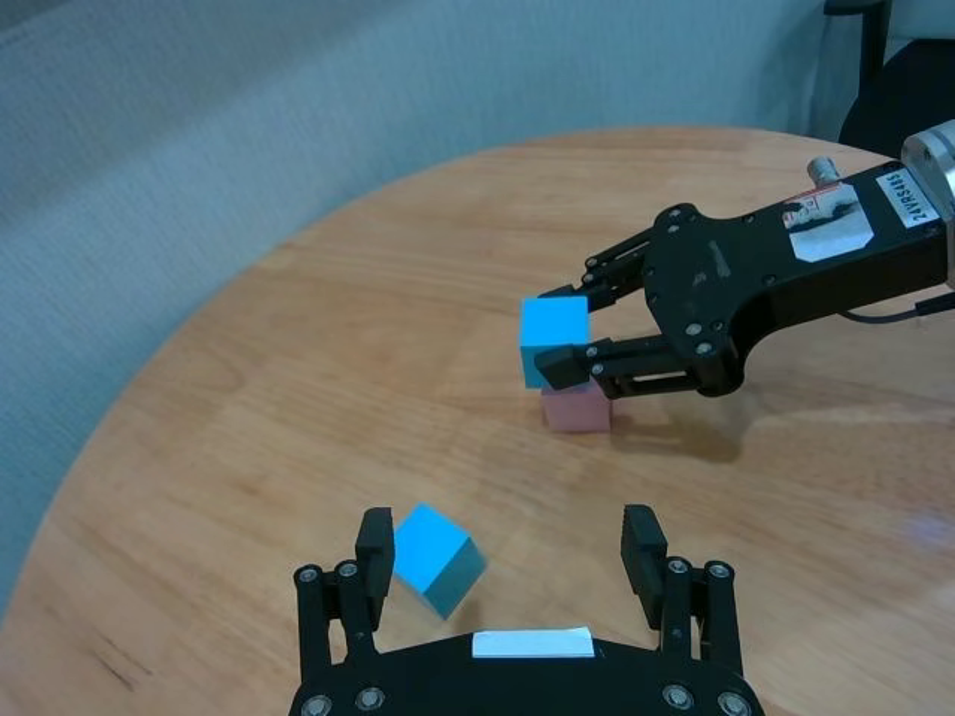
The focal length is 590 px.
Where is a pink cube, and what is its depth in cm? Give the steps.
Location: (575, 407)
Endpoints: (542, 406), (611, 406)
Span in pixels = 611 − 542 = 69 px
Real span ≈ 3.2 cm
Depth = focal length × real span ÷ span in pixels = 590 × 3.2 ÷ 69 = 27.4 cm
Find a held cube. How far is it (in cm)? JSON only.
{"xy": [555, 327], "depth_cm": 25.6}
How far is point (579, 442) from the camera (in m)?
0.29
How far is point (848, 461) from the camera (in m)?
0.25
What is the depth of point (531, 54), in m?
0.63
